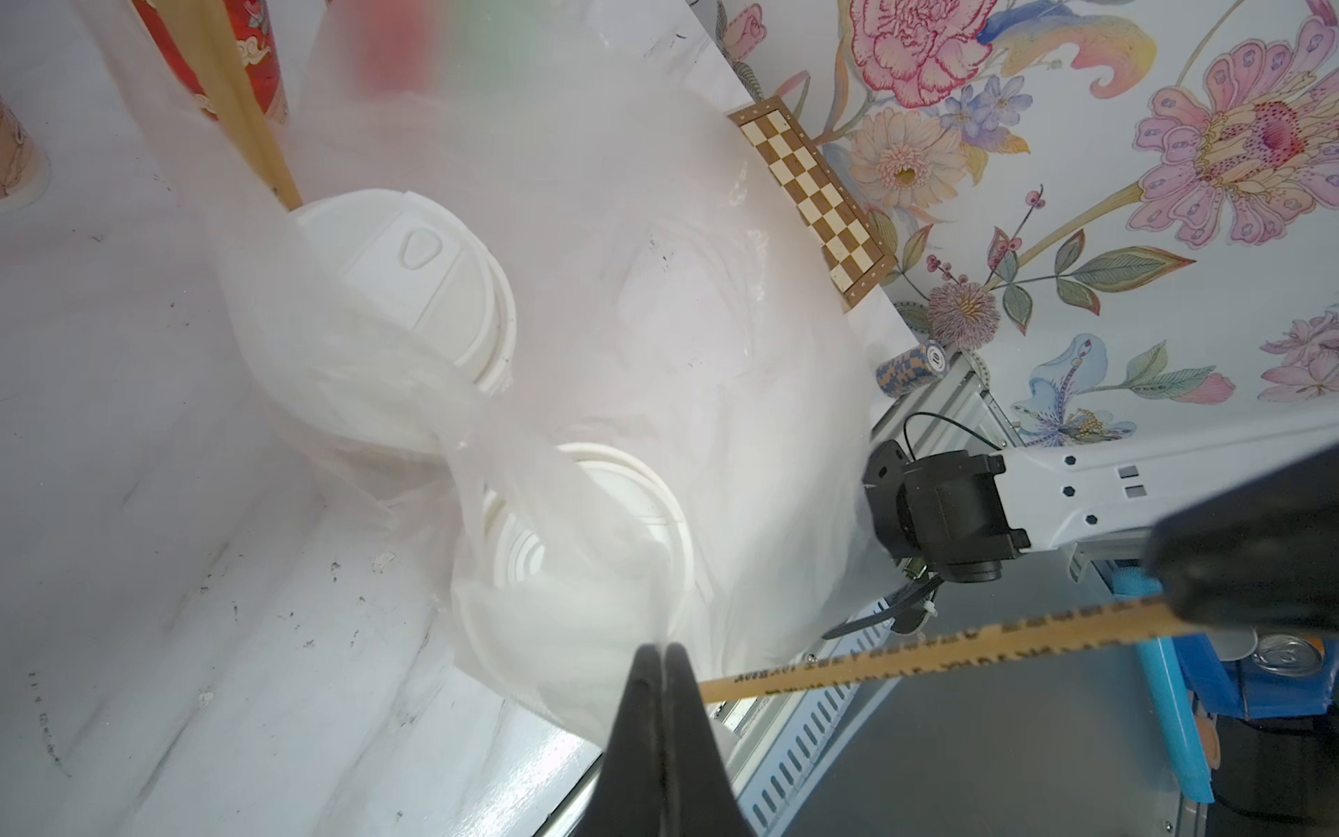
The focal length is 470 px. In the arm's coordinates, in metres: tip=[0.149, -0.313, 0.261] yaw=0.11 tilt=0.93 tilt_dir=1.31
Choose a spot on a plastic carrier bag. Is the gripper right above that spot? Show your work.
Plastic carrier bag: at (532, 144)
Going straight down, the gripper lands at: (497, 626)
Gap right in the image: about -0.016 m (measured parallel to the ground, though from here the point appears right of the landing spot)
Gap up in the image: about 0.375 m
Image right, in the arm's axes = (cos(yaw), sin(yaw)) = (cos(0.11), sin(0.11)) = (0.994, 0.110)
Image up, in the arm's axes = (-sin(yaw), cos(yaw)) = (-0.110, 0.994)
Move = gap right * image right + gap up * image up = -0.016 * (0.994, 0.110) + 0.375 * (-0.110, 0.994) = (-0.057, 0.371) m
New position = tip + move = (0.149, -0.313) + (-0.057, 0.371) = (0.092, 0.058) m
Distance to move = sqrt((-0.057)^2 + 0.371^2) = 0.375 m
Lined up (within 0.02 m)? 0.375 >= 0.02, so no
